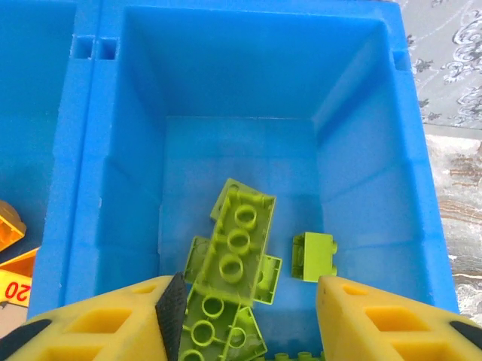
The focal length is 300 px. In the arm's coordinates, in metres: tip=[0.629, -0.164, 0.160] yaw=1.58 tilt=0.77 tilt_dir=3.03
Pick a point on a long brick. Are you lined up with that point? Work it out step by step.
Long brick: pixel (239, 239)
Where the gripper would land if it went straight down: (233, 285)
Error right in the picture ≈ 0.003 m
Error up in the picture ≈ 0.026 m
Picture right, in the arm's axes = (cos(yaw), sin(yaw)) = (cos(1.58), sin(1.58)) = (-0.009, 1.000)
Picture up, in the arm's axes = (-sin(yaw), cos(yaw)) = (-1.000, -0.009)
Move = error right × picture right + error up × picture up = 0.003 × (-0.009, 1.000) + 0.026 × (-1.000, -0.009) = (-0.026, 0.003) m
Target = tip + move = (0.629, -0.164) + (-0.026, 0.003) = (0.603, -0.161) m
Distance to move = √((-0.026)² + 0.003²) = 0.026 m
Lined up (within 0.02 m)? 0.026 ≥ 0.02, so no
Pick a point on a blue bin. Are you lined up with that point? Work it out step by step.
Blue bin: pixel (83, 188)
Where the gripper would land if it went straight down: (233, 285)
Error right in the picture ≈ -0.064 m
Error up in the picture ≈ 0.038 m
Picture right, in the arm's axes = (cos(yaw), sin(yaw)) = (cos(1.58), sin(1.58)) = (-0.009, 1.000)
Picture up, in the arm's axes = (-sin(yaw), cos(yaw)) = (-1.000, -0.009)
Move = error right × picture right + error up × picture up = -0.064 × (-0.009, 1.000) + 0.038 × (-1.000, -0.009) = (-0.037, -0.064) m
Target = tip + move = (0.629, -0.164) + (-0.037, -0.064) = (0.592, -0.228) m
Distance to move = √((-0.037)² + (-0.064)²) = 0.074 m
Lined up (within 0.02 m)? 0.074 ≥ 0.02, so no
